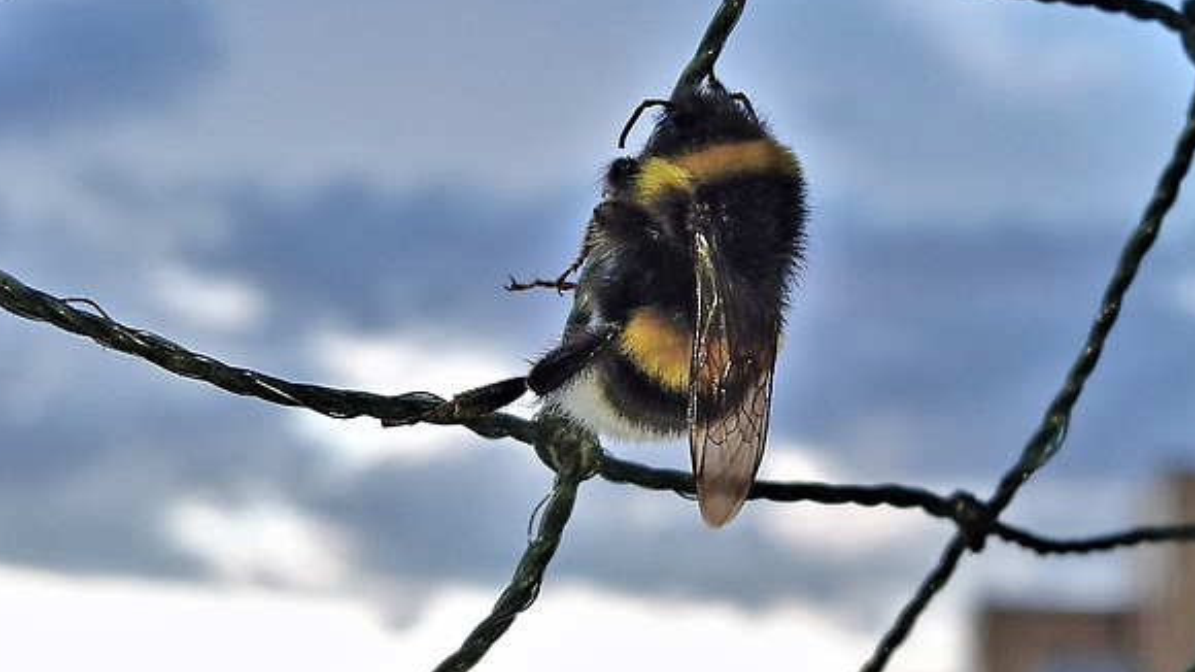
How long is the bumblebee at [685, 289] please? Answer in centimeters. It's about 2.1 centimeters long.
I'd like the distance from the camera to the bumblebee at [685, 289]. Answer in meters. That's 0.118 meters.
